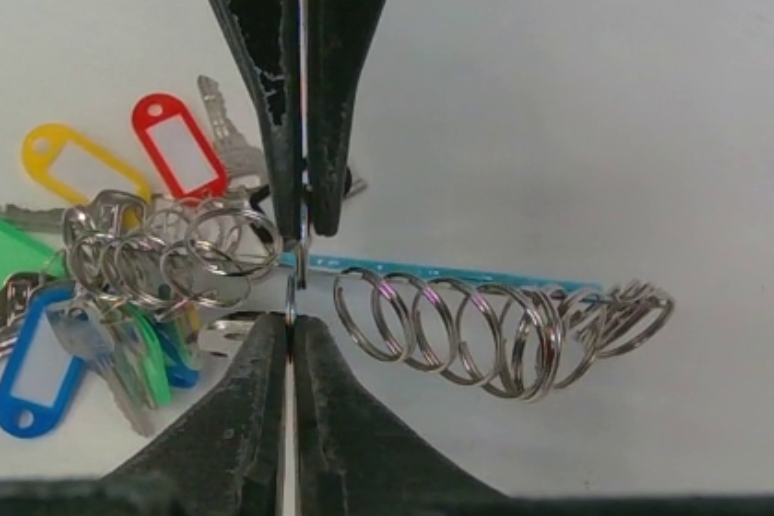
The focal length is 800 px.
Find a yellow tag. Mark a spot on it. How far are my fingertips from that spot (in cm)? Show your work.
Where the fingertips would meet: pixel (288, 334), depth ~ 14.9 cm
Yellow tag: pixel (70, 166), depth ~ 28.3 cm
Ahead = object depth - fingertip depth = 28.3 - 14.9 = 13.4 cm
Right of the fingertips ~ -7.9 cm
Down from the fingertips ~ -4.4 cm
Straight-line distance = sqrt(ahead**2 + right**2 + down**2) = sqrt(13.4**2 + (-7.9)**2 + (-4.4)**2) = 16.2 cm
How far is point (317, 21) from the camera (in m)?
0.137
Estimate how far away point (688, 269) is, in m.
0.356
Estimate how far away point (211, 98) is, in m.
0.310
